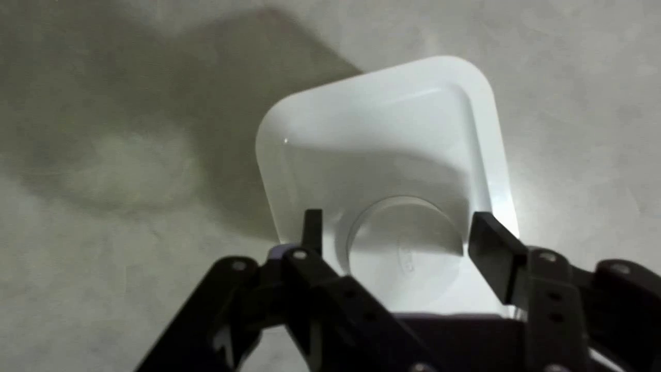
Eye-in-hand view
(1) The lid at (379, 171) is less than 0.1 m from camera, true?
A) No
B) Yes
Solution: A)
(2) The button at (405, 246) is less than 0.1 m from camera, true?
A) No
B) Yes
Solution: A)
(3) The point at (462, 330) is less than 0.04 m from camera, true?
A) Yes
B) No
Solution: B)
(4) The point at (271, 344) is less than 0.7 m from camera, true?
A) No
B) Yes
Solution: B)
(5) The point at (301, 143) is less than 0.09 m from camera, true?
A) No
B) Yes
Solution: A)
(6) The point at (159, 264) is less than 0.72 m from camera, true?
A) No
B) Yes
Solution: B)
